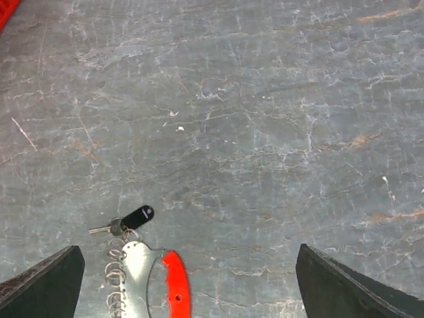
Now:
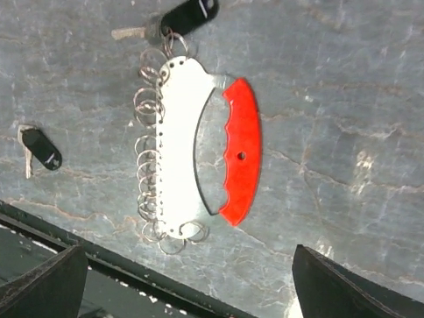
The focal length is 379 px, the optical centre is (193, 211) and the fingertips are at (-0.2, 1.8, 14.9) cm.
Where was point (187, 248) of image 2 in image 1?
out of view
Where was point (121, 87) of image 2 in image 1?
[95, 263]
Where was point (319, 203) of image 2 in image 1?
out of view
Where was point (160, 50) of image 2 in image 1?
[121, 239]
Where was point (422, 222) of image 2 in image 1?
out of view
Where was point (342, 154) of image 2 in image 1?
[238, 288]
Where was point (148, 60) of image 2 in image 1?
[113, 245]
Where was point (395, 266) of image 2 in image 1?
out of view
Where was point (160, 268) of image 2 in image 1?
out of view
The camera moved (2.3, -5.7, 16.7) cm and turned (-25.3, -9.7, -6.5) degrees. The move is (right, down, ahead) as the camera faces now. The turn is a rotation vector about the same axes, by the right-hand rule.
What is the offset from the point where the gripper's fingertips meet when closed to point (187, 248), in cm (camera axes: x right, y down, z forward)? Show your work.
Same point in image 1: out of view, so can't triangulate
Depth: about 34.2 cm
Right of the camera = (x - centre x) * depth / focal length = (187 - 193) * 34.2 / 379 = -0.5 cm
Down from the camera = (y - centre y) * depth / focal length = (248 - 211) * 34.2 / 379 = 3.3 cm
From the fingertips = (right, down, depth) - fingertips = (-0.5, 3.3, 34.2) - (-0.2, 1.8, 14.9) = (-0.3, 1.5, 19.3) cm
Between the fingers? no
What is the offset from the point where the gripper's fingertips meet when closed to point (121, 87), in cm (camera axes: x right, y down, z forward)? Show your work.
Same point in image 1: (95, 263)
Lens distortion: small
Corrected for the turn = (95, 263) rotated by (25.3, 9.7, 6.5) degrees = (164, 84)
Parallax in x = 164 - 121 = 43 px
Pixels from centre = 164 - 193 = -29 px
Depth = (focal length * move right - pixels from centre * move ahead) / parallax = (379 * 2.3 - (-29) * 16.7) / 43 = (871.7 - (-484.3)) / 43 = 1356 / 43 = 31.5 cm
Right of the camera = (x - centre x) * depth / focal length = (121 - 193) * 31.5 / 379 = -6.0 cm
Down from the camera = (y - centre y) * depth / focal length = (87 - 211) * 31.5 / 379 = -10.3 cm
From the fingertips = (right, down, depth) - fingertips = (-6.0, -10.3, 31.5) - (-0.2, 1.8, 14.9) = (-5.8, -12.1, 16.6) cm
Between the fingers? no
